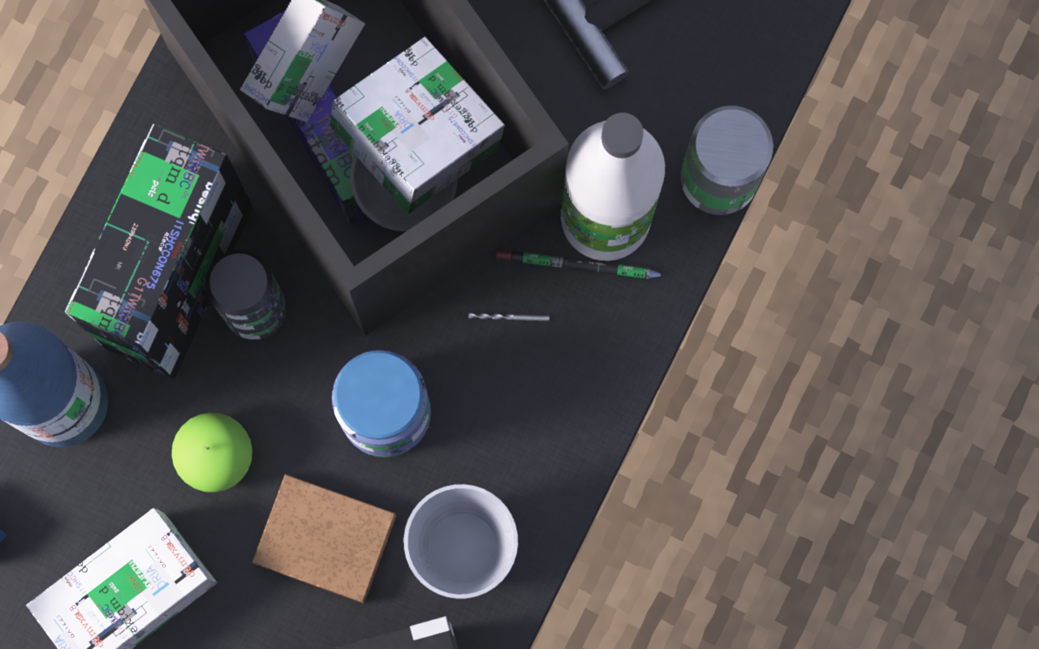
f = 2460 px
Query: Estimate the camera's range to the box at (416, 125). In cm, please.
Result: about 191 cm
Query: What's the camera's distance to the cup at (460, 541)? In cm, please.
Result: about 203 cm
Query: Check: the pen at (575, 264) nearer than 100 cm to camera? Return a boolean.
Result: false
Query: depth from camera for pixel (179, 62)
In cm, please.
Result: about 205 cm
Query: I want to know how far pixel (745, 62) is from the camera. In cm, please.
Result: about 210 cm
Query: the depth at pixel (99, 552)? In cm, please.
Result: about 196 cm
